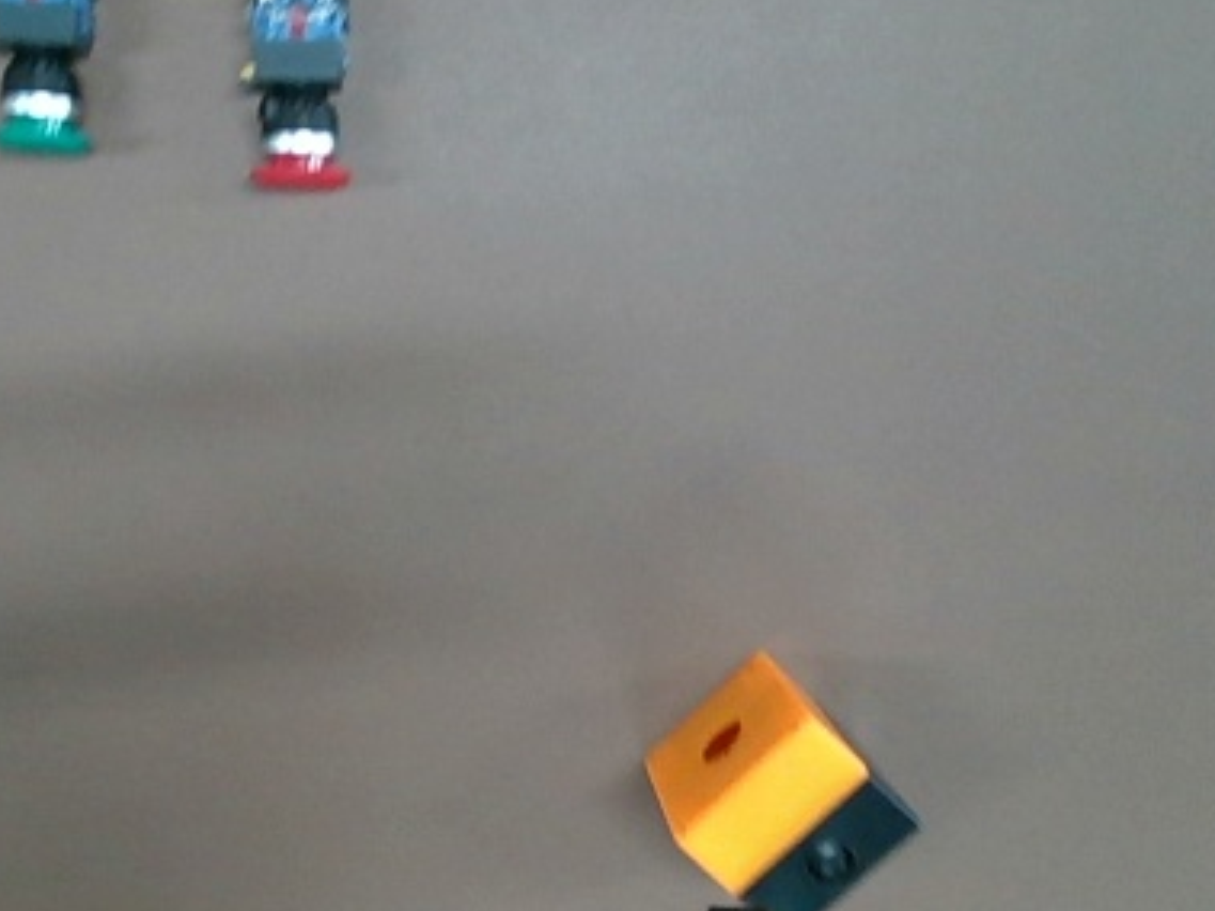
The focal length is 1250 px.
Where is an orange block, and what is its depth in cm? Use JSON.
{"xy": [777, 793], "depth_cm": 47.4}
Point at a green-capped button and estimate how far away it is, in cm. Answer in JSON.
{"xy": [40, 43], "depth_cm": 46.1}
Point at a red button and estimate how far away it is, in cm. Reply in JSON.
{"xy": [302, 174], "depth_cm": 47.3}
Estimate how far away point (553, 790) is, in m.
0.555
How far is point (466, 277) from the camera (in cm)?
50.7
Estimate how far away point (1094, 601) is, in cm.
53.6
